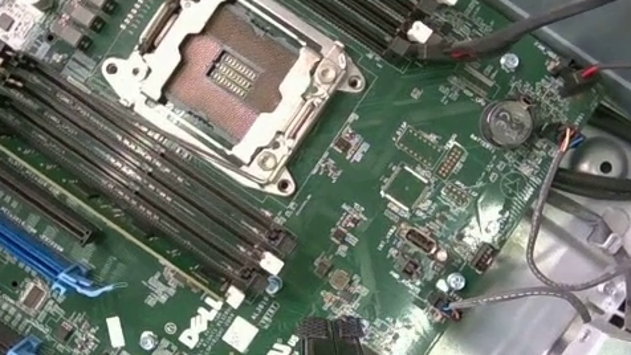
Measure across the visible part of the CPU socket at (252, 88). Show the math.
Real size: about 8.4 cm
Opposite edges: (152, 21), (309, 127)
Size in the image = sqrt((309 - 152)^2 + (127 - 21)^2) = 189 px
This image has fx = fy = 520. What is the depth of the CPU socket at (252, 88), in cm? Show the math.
Distance = focal length * real size / size in the image = 520 * 8.4 / 189 = 23.1 cm
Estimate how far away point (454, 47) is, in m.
0.20
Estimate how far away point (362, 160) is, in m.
0.23
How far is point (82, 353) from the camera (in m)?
0.24
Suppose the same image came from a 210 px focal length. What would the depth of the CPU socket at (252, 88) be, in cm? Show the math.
Distance = focal length * real size / size in the image = 210 * 8.4 / 189 = 9.3 cm
